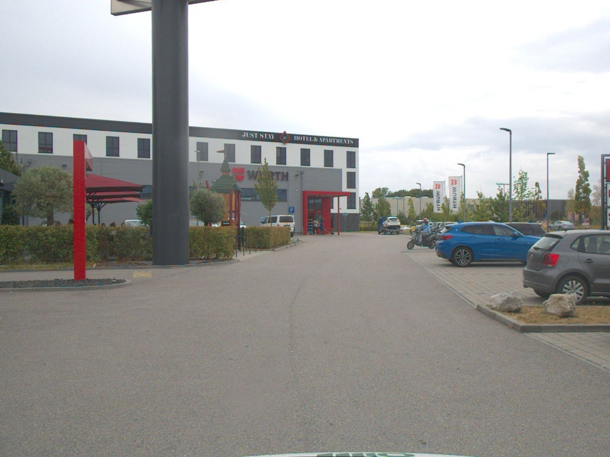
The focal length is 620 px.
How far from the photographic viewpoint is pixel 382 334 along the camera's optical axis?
8.64m

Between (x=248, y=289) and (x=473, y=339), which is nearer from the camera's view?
(x=473, y=339)

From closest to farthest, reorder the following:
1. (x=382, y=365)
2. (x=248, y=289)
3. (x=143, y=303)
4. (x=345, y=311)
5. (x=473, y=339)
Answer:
1. (x=382, y=365)
2. (x=473, y=339)
3. (x=345, y=311)
4. (x=143, y=303)
5. (x=248, y=289)

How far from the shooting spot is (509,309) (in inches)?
412

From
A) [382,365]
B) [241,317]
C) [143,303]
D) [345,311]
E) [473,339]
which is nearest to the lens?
[382,365]

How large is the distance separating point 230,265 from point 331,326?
472 inches

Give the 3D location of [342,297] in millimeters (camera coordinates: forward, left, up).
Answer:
(13022, -801, -1389)

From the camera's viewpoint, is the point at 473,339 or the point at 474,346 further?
the point at 473,339

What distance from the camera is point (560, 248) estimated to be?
1193 centimetres

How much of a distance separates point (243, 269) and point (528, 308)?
10486mm

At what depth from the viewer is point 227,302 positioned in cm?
1214

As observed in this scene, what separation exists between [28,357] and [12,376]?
40.4 inches

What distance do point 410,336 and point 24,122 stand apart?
8182 centimetres

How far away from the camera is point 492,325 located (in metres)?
9.51

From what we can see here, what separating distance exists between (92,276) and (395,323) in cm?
1060

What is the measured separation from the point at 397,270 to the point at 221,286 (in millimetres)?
6707

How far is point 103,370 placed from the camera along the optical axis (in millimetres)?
6600

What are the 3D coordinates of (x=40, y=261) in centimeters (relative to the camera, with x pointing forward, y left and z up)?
(2009, 845, -100)

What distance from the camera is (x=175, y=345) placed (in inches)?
314

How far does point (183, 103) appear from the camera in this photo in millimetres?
21046

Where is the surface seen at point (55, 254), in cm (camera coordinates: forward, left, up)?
(2019, 803, -80)

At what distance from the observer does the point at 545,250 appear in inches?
482

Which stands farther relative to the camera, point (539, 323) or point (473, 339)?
point (539, 323)
